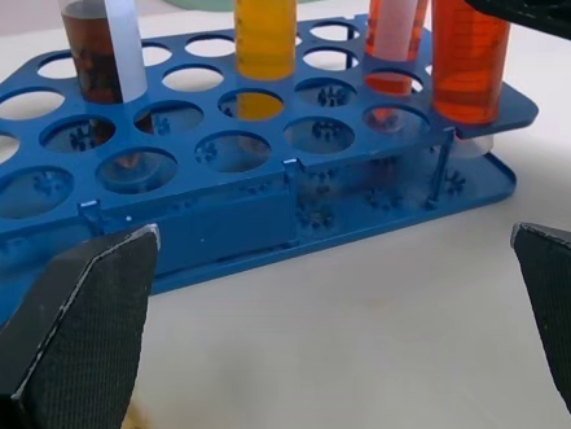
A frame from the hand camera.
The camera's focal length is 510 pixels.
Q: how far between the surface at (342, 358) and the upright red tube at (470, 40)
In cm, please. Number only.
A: 12.8
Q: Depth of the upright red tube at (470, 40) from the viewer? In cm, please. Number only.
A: 19.4
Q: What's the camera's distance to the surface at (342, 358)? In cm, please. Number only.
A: 17.4
